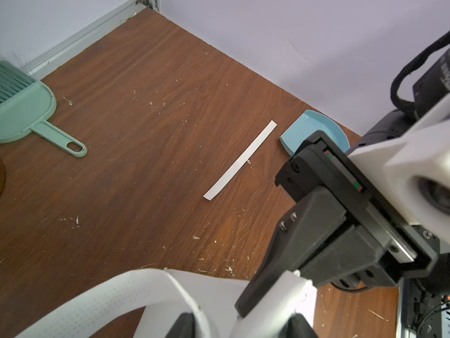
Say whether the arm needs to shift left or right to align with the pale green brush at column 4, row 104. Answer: left
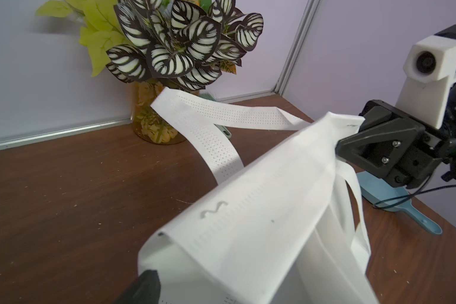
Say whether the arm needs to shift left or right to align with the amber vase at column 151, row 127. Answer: left
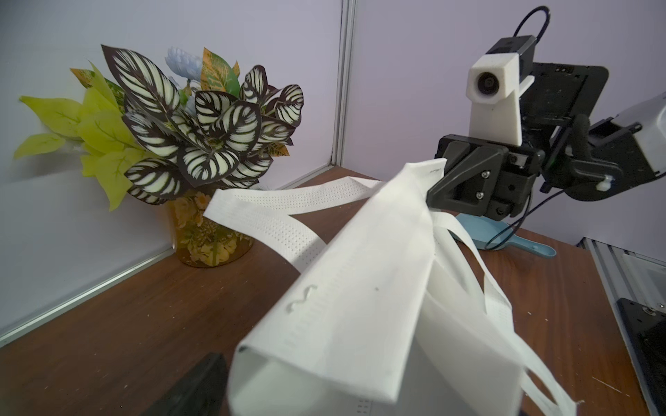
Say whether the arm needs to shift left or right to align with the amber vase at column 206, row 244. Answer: left
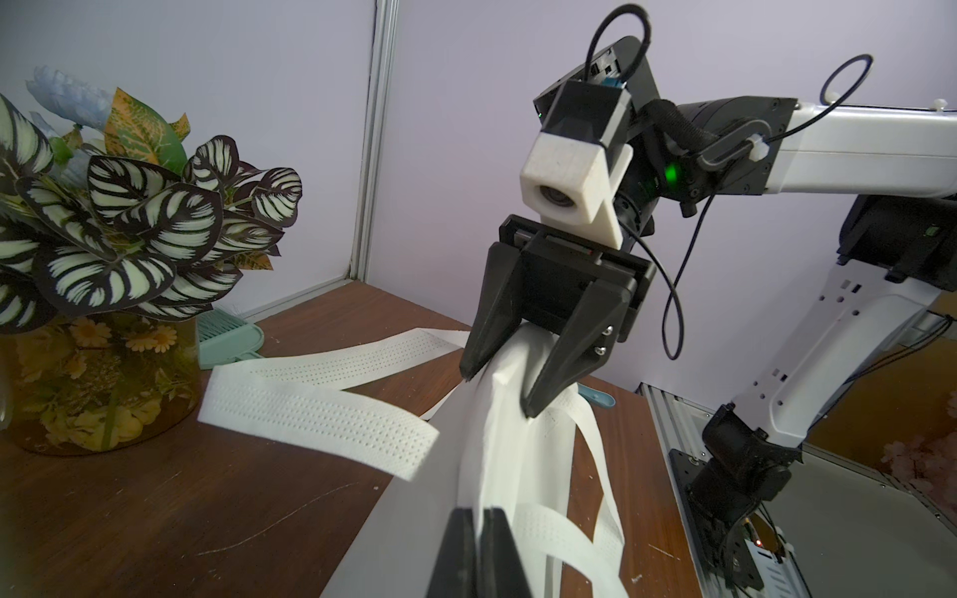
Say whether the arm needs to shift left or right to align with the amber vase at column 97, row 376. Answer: left
